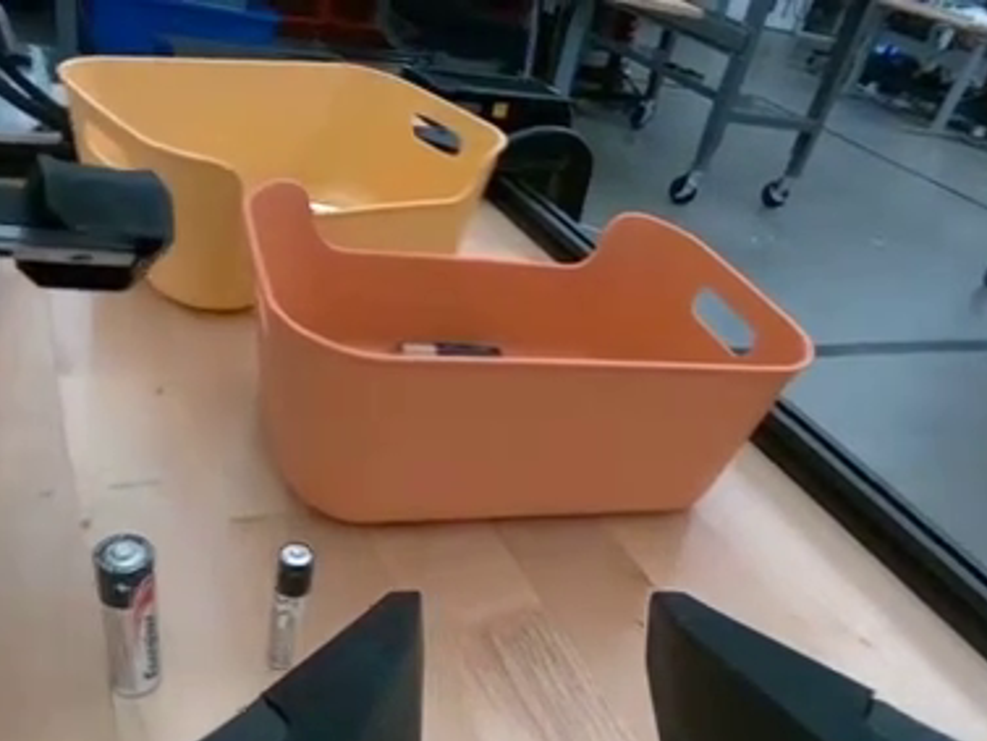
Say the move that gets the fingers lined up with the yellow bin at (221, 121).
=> Left by 14.6 cm; up by 7.5 cm
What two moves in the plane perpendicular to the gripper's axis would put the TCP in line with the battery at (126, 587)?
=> Left by 9.2 cm; down by 4.2 cm
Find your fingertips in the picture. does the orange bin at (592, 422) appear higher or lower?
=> Higher
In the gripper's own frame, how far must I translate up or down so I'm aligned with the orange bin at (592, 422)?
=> Down by 2.9 cm
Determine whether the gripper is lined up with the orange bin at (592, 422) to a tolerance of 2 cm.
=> No
